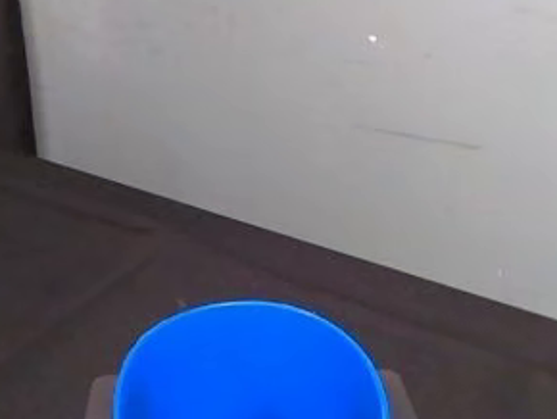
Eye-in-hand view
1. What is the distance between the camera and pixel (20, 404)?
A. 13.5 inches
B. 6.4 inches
A
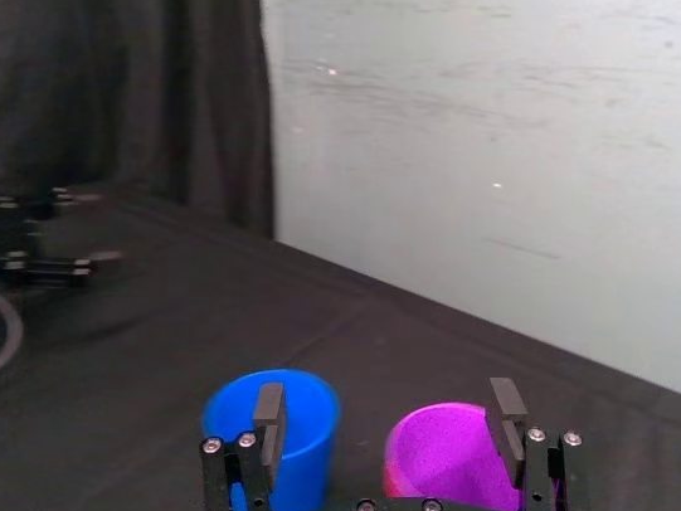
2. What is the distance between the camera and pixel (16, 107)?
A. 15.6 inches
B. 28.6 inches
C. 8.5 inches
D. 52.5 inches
B
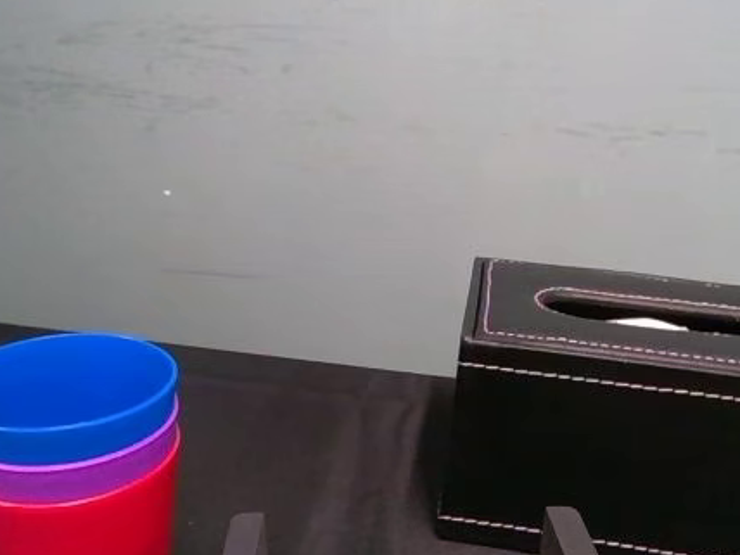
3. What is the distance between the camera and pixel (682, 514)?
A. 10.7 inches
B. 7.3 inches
A
